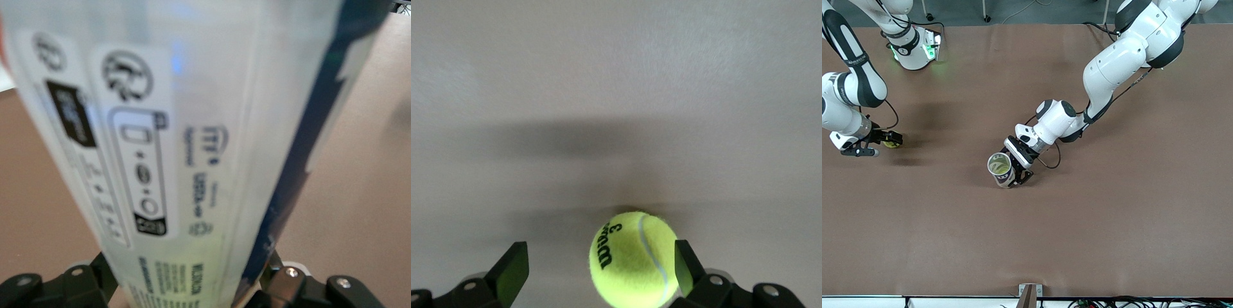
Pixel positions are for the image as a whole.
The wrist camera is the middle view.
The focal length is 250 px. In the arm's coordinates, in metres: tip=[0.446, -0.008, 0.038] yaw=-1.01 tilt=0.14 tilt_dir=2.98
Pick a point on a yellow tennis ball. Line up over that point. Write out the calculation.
Yellow tennis ball: at (634, 258)
Spot straight below the gripper: (602, 241)
Gap right in the image: about 0.022 m
Gap up in the image: about -0.004 m
Image right, in the arm's axes = (cos(yaw), sin(yaw)) = (cos(-1.01), sin(-1.01)) = (0.532, -0.847)
Image up, in the arm's axes = (-sin(yaw), cos(yaw)) = (0.847, 0.532)
Move = gap right * image right + gap up * image up = 0.022 * (0.532, -0.847) + (-0.004) * (0.847, 0.532) = (0.008, -0.021) m
Goal = tip + move = (0.446, -0.008) + (0.008, -0.021) = (0.454, -0.029) m
Length of the move = sqrt(0.008^2 + (-0.021)^2) = 0.022 m
Lined up before the move (within 0.02 m)? 0.022 >= 0.02, so no
